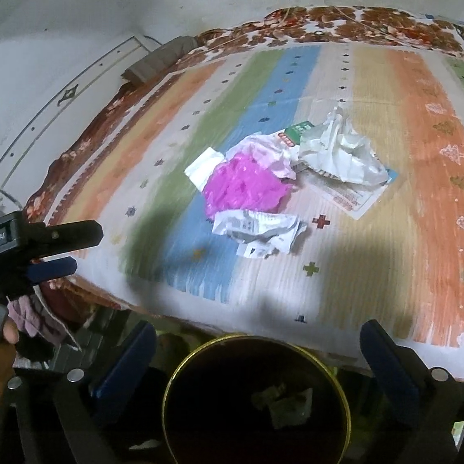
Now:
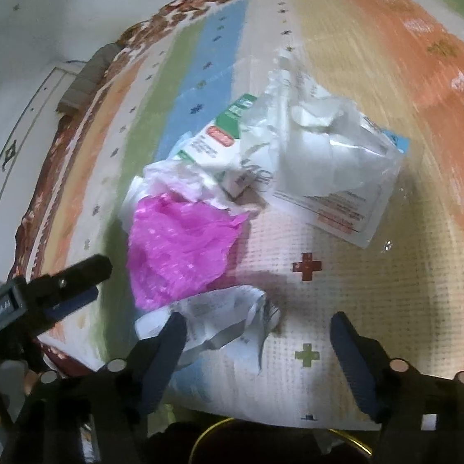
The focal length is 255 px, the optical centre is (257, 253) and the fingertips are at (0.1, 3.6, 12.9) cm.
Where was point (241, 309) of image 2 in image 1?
[284, 223]
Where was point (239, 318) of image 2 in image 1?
[282, 226]
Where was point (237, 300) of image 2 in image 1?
[282, 219]
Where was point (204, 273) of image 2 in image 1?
[265, 202]
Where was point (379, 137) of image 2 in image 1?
[379, 165]
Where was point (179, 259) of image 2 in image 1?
[254, 189]
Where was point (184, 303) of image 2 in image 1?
[250, 212]
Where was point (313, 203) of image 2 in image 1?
[332, 190]
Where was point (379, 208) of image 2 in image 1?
[369, 202]
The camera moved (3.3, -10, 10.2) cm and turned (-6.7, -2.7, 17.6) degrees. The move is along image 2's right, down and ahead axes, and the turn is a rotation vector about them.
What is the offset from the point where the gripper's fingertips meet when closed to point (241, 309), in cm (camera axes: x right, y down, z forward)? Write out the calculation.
In image 1: (284, 223)
Lens distortion: small
Corrected for the turn = (284, 223) rotated by (6.7, 2.7, -17.6) degrees = (282, 184)
Shift in y = 184 - 309 = -125 px
Pixels from centre = 184 - 253 = -69 px
Depth = (focal length * move down - pixels from centre * move ahead) / shift = (255 * (-10) - (-69) * 10.2) / (-125) = (-2550 - (-703.8)) / (-125) = -1846.2 / (-125) = 14.8 cm
Right of the camera: about -1.0 cm
Down from the camera: about 3.4 cm
Offset = (right, down, depth) - fingertips = (-1.0, 3.4, 14.8) - (0.1, 3.6, 12.9) = (-1.1, -0.2, 1.9) cm
Between the fingers? no
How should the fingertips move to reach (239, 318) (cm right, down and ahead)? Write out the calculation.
In image 1: (282, 226)
Lens distortion: small
Corrected for the turn = (282, 226) rotated by (6.7, 2.7, -17.6) degrees = (280, 187)
Shift in y = 187 - 318 = -131 px
Pixels from centre = 187 - 253 = -66 px
Depth = (focal length * move down - pixels from centre * move ahead) / shift = (255 * (-10) - (-66) * 10.2) / (-131) = (-2550 - (-673.2)) / (-131) = -1876.8 / (-131) = 14.3 cm
Right of the camera: about -1.1 cm
Down from the camera: about 3.8 cm
Offset = (right, down, depth) - fingertips = (-1.1, 3.8, 14.3) - (0.1, 3.6, 12.9) = (-1.2, 0.2, 1.4) cm
Between the fingers? maybe
